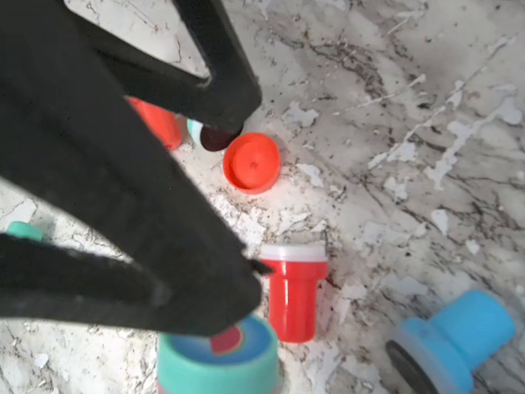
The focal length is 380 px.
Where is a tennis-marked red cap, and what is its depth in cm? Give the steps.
Position in the image: (250, 159)
Edges: (223, 163), (280, 163)
Size in pixels = 280 − 223 = 57 px
Real size ≈ 2.7 cm
Depth = focal length × real size ÷ size in pixels = 380 × 2.7 ÷ 57 = 18.0 cm
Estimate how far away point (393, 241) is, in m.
0.153
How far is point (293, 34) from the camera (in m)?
0.191
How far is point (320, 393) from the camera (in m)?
0.149
